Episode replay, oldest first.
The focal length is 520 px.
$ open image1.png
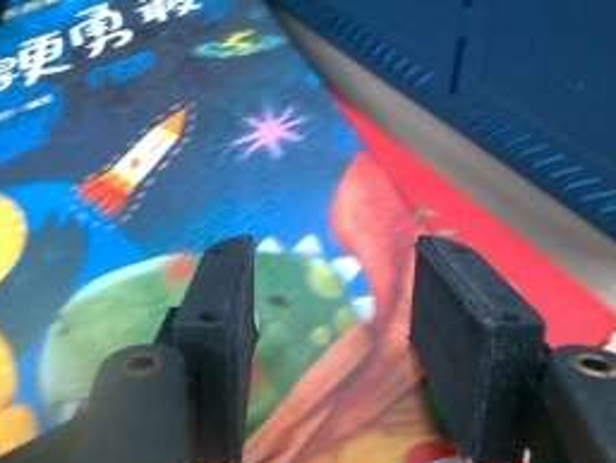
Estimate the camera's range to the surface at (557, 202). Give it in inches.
7.2
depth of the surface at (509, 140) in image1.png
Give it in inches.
7.3
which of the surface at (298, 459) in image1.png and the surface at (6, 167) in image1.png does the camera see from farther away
surface at (6, 167) in image1.png
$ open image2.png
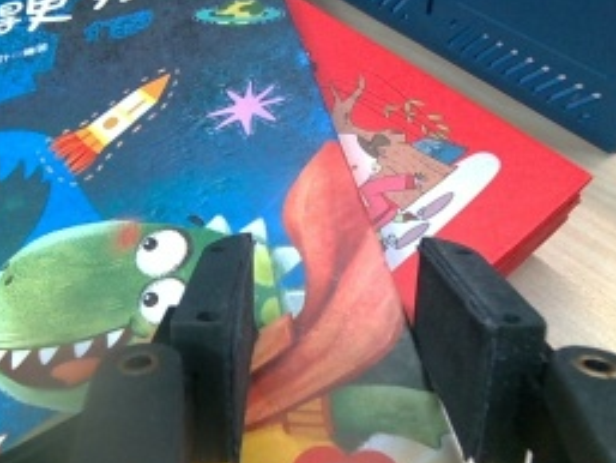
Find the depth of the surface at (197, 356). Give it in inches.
2.7
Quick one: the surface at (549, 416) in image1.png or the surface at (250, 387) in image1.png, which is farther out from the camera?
surface at (250, 387) in image1.png
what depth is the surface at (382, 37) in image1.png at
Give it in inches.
8.3
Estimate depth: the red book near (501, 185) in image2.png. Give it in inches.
5.5
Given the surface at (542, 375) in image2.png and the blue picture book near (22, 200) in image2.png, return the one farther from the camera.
blue picture book near (22, 200) in image2.png
